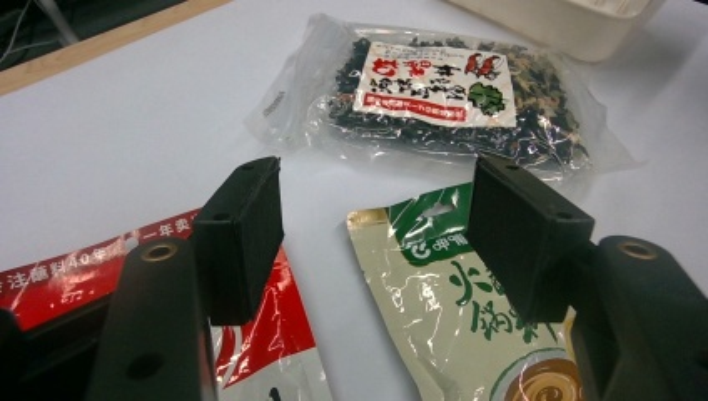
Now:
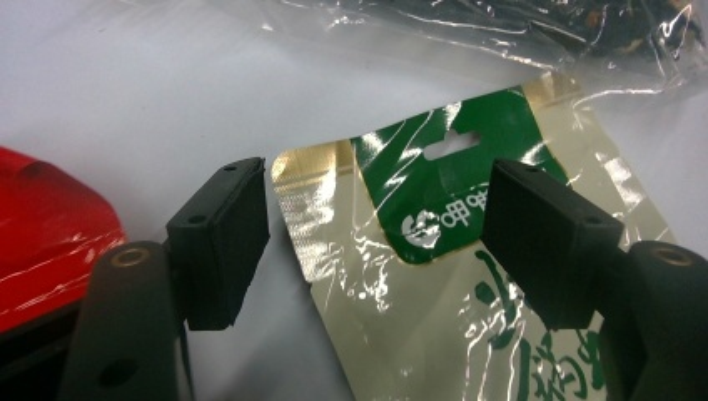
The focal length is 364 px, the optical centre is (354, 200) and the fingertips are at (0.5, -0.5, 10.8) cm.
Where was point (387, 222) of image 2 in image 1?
[404, 247]
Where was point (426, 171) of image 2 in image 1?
[426, 222]
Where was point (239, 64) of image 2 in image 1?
[330, 174]
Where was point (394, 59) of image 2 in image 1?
[407, 170]
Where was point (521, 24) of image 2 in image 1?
[472, 150]
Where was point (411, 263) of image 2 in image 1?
[417, 265]
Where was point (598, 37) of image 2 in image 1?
[518, 154]
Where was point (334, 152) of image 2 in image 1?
[376, 212]
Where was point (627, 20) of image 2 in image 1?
[534, 145]
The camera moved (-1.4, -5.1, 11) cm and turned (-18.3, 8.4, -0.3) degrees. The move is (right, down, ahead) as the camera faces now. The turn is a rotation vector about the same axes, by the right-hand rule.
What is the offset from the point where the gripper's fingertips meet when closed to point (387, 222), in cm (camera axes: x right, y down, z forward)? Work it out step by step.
Match in image 1: (404, 247)
Lens distortion: small
Without the rotation = (404, 247) rotated by (18.3, -8.4, 0.3) degrees = (350, 130)
Shift in y = 130 − 222 = -92 px
Pixels from centre = 130 − 200 = -70 px
Depth = (focal length × move down − pixels from centre × move ahead) ÷ shift = (364 × (-5.1) − (-70) × 11) ÷ (-92) = (-1856.4 − (-770)) ÷ (-92) = -1086.4 ÷ (-92) = 11.8 cm
Right of the camera = (x − centre x) × depth ÷ focal length = (387 − 354) × 11.8 ÷ 364 = 1.1 cm
Down from the camera = (y − centre y) × depth ÷ focal length = (222 − 200) × 11.8 ÷ 364 = 0.7 cm
From the fingertips = (right, down, depth) − fingertips = (1.1, 0.7, 11.8) − (0.5, -0.5, 10.8) = (0.6, 1.2, 1.0) cm
Would the fingertips close on that exact spot? maybe
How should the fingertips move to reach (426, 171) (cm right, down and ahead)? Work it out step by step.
Match in image 1: (426, 222)
Lens distortion: small
Without the rotation = (426, 222) rotated by (18.3, -8.4, 0.3) degrees = (373, 104)
Shift in y = 104 − 171 = -67 px
Pixels from centre = 104 − 200 = -96 px
Depth = (focal length × move down − pixels from centre × move ahead) ÷ shift = (364 × (-5.1) − (-96) × 11) ÷ (-67) = (-1856.4 − (-1056)) ÷ (-67) = -800.4 ÷ (-67) = 11.9 cm
Right of the camera = (x − centre x) × depth ÷ focal length = (426 − 354) × 11.9 ÷ 364 = 2.4 cm
Down from the camera = (y − centre y) × depth ÷ focal length = (171 − 200) × 11.9 ÷ 364 = -0.9 cm
From the fingertips = (right, down, depth) − fingertips = (2.4, -0.9, 11.9) − (0.5, -0.5, 10.8) = (1.9, -0.4, 1.1) cm
Would the fingertips close on that exact spot? maybe
